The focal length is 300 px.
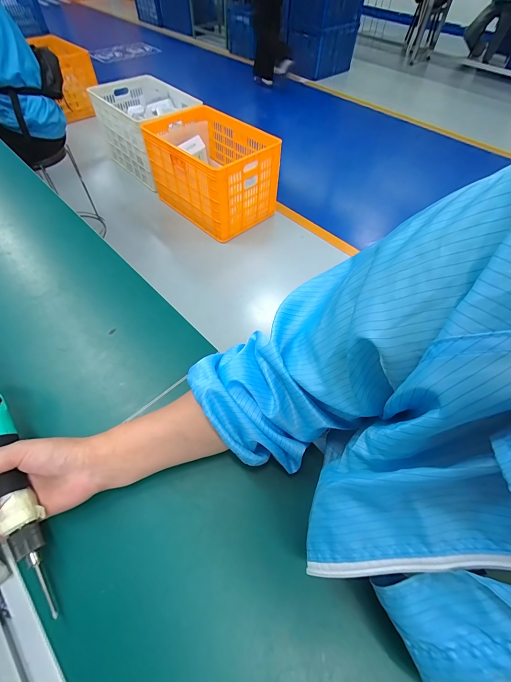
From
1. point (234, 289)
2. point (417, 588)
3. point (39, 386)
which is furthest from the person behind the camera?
point (234, 289)

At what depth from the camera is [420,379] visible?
0.527 ft

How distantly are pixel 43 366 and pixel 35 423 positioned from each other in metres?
0.09

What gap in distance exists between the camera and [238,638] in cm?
26.9

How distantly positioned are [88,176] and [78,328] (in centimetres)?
238.9

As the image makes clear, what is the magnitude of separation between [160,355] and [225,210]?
123.2 centimetres

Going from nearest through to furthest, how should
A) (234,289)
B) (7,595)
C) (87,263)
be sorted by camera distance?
(7,595) < (87,263) < (234,289)

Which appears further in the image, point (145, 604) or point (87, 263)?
point (87, 263)

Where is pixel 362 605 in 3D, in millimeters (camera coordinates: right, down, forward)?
(101, 249, 284)

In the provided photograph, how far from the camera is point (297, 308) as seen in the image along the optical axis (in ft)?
1.07

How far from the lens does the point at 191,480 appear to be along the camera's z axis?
32.9 centimetres

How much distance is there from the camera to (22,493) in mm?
278

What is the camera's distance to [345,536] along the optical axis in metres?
0.23

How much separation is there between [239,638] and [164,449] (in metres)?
0.18

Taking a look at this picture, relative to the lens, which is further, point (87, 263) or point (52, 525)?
point (87, 263)

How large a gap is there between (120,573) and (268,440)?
18.7 cm

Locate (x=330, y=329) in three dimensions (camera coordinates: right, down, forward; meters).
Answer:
(0.061, -0.010, 0.245)

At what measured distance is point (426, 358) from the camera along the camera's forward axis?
0.16m

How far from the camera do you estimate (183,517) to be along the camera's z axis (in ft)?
1.02

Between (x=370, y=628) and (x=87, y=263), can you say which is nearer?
(x=370, y=628)

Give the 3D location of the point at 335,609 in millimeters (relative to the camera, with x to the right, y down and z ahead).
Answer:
(75, 250, 282)

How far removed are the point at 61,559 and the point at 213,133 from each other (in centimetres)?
195.9

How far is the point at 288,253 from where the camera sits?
1560 millimetres
